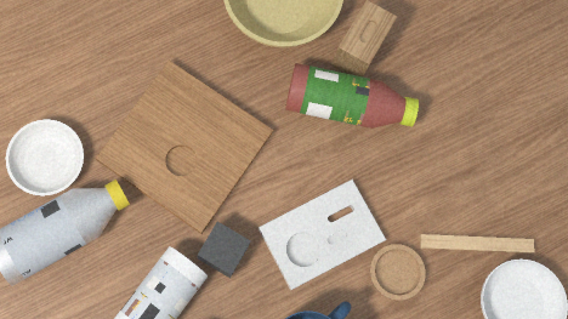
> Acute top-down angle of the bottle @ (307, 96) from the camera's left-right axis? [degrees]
Approx. 11°.
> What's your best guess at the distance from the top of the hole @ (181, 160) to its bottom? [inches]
Approx. 0.3 inches.
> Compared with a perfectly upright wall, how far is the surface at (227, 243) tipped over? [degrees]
Approx. 90°.
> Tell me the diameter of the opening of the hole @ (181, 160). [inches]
Approx. 1.3 inches.
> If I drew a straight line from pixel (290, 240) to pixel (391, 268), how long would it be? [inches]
Approx. 4.2 inches.
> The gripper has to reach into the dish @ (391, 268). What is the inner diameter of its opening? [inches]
Approx. 1.8 inches.
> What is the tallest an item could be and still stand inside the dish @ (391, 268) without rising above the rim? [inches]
Approx. 0.3 inches.
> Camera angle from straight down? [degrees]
Approx. 13°.
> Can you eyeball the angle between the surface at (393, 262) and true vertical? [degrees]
Approx. 90°.
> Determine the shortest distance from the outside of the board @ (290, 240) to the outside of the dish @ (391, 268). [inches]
Approx. 0.2 inches.
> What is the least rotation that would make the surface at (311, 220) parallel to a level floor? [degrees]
Approx. 0°.
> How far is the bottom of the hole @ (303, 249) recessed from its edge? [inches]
Approx. 0.4 inches.
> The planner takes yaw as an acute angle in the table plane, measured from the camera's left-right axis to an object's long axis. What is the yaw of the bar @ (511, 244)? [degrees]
Approx. 1°.
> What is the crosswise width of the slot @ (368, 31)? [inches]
Approx. 0.4 inches.
